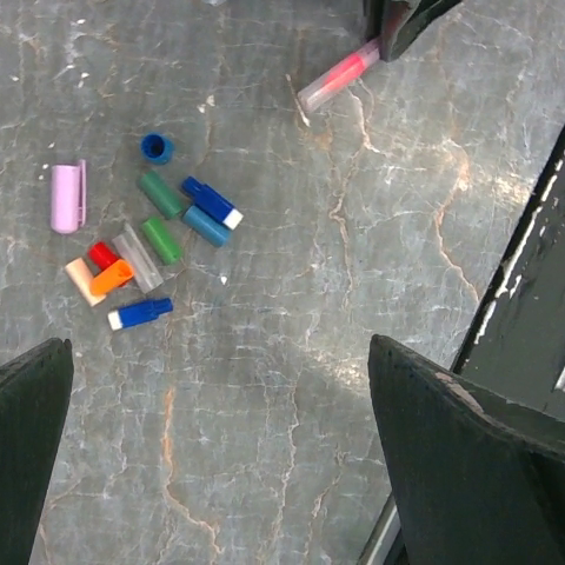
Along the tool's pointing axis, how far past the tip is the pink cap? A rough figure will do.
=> 0.16 meters.
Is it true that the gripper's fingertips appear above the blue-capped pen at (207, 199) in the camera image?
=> No.
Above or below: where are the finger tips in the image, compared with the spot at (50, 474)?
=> Above.
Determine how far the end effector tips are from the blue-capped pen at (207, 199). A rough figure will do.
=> 0.17 meters.
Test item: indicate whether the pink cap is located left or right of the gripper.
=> Left.
